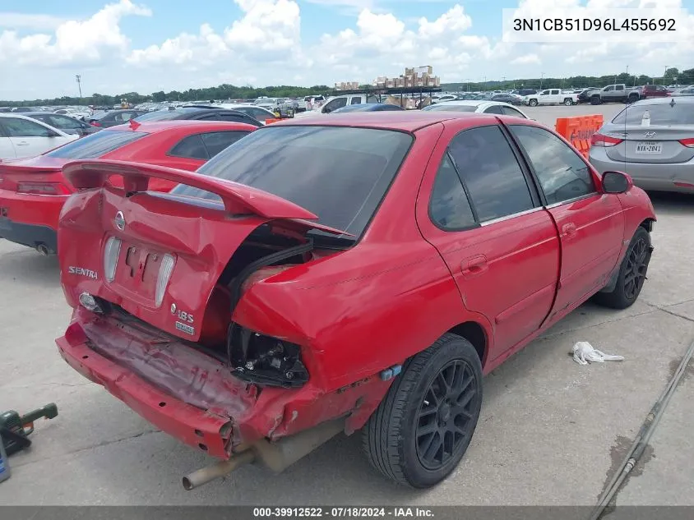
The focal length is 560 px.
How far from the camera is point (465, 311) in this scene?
2527 millimetres

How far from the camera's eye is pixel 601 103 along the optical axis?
150 feet

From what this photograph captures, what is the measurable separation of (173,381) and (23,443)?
3.87 feet

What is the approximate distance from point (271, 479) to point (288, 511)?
0.75 feet

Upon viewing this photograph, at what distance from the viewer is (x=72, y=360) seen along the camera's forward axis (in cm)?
264

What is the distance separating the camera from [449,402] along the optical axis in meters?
2.60

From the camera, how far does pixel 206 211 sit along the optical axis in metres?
2.13

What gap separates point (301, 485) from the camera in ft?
8.66

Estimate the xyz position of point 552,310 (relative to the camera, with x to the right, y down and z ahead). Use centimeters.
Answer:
(125, 31, 339)

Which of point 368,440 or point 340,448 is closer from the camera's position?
point 368,440

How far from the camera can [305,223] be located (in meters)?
2.17

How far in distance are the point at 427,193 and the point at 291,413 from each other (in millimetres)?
1147

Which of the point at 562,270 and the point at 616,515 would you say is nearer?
the point at 616,515

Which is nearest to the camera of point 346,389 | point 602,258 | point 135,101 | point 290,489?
point 346,389

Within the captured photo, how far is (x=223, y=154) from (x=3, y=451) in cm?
190

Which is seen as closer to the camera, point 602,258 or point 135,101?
point 602,258

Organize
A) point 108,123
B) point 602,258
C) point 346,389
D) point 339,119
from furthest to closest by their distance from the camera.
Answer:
point 108,123, point 602,258, point 339,119, point 346,389

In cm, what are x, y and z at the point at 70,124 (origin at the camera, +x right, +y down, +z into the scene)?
(-737, -362, 1483)

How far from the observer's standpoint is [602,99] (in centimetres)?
4586

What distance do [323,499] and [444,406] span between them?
0.70m

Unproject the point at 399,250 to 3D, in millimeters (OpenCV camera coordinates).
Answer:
(214, -41, 2285)

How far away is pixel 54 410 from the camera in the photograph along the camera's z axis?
10.0ft

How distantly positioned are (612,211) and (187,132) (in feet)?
14.6
